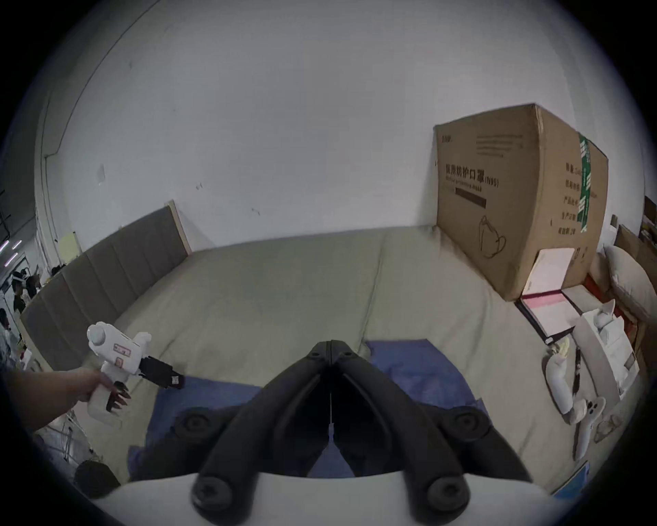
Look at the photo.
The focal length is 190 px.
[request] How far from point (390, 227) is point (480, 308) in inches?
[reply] 24.3
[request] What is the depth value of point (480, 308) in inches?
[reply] 14.7
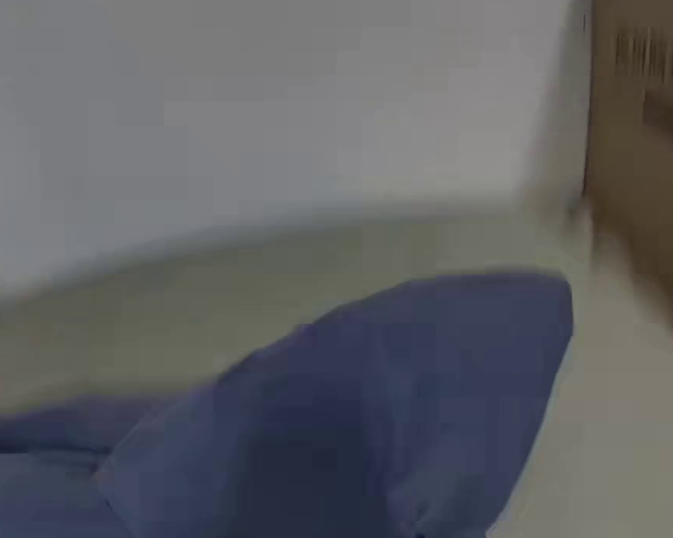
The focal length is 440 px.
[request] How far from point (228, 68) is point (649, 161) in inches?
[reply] 24.6
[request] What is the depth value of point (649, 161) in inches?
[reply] 18.3
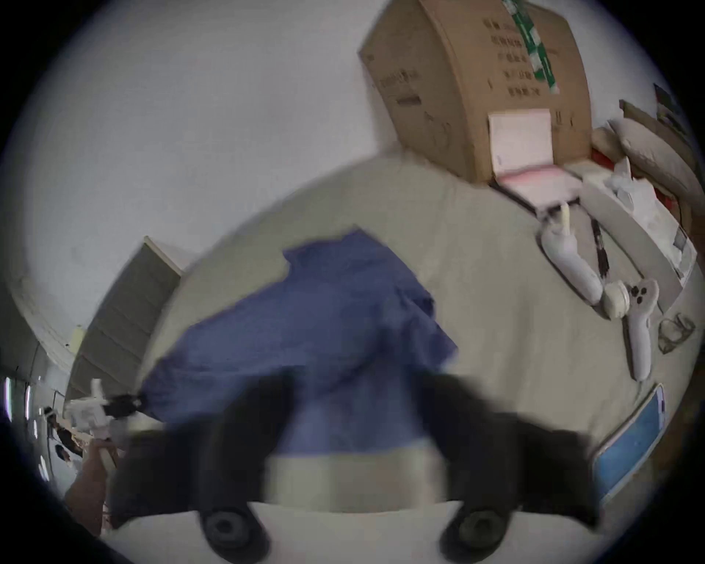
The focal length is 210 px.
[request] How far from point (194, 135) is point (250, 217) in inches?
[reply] 20.7
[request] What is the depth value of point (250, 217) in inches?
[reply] 38.2
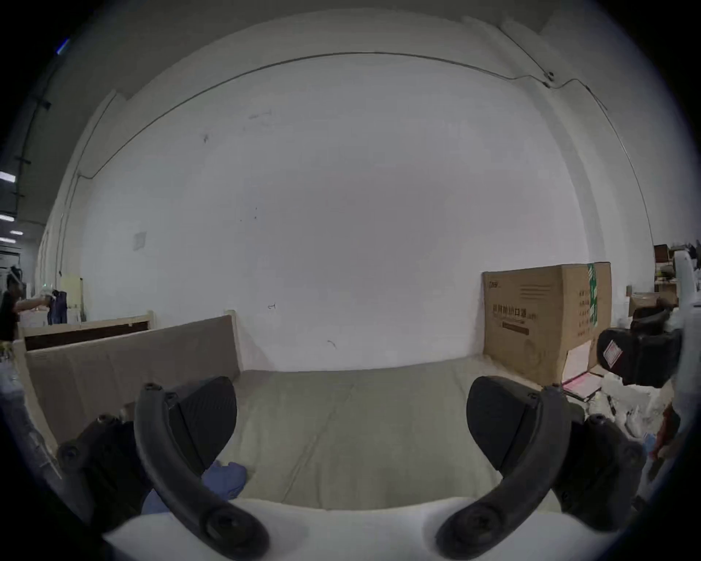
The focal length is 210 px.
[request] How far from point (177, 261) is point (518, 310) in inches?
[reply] 82.6
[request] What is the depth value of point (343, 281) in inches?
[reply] 44.2
